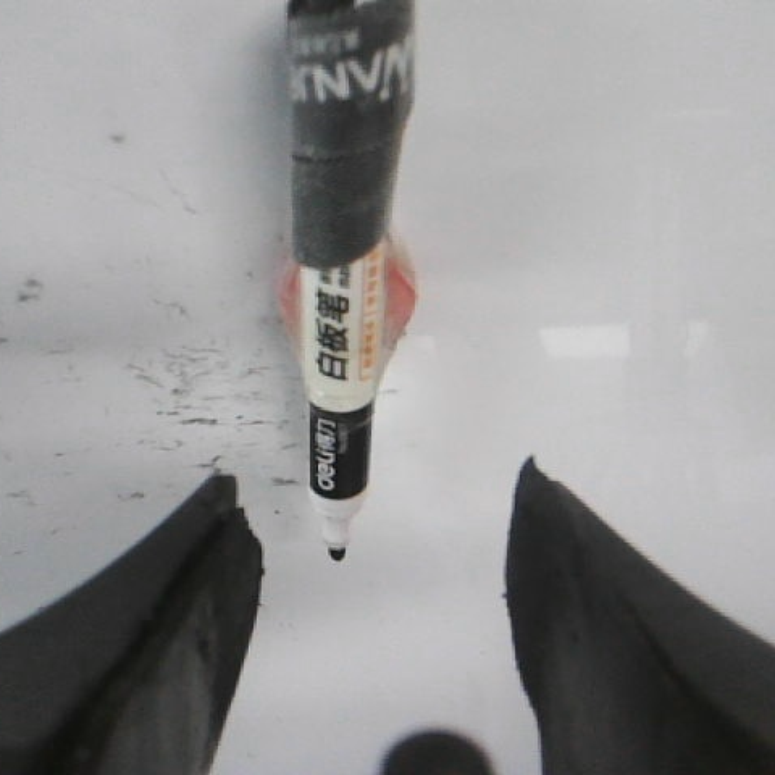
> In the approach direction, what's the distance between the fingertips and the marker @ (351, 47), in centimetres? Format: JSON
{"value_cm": 2.6}
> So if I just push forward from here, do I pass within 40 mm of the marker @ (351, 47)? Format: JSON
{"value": false}
